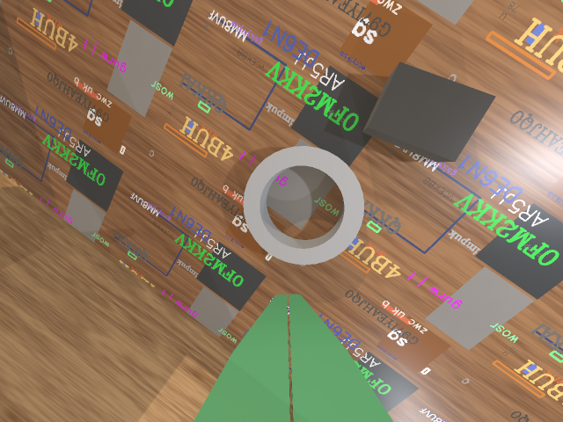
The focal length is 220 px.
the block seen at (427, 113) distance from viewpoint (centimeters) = 15.8
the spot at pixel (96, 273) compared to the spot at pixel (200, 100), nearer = spot at pixel (200, 100)
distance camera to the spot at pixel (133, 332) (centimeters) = 50.7
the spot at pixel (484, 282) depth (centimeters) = 20.1
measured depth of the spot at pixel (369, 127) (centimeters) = 16.7
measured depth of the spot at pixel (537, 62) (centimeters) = 16.1
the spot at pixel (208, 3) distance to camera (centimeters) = 19.7
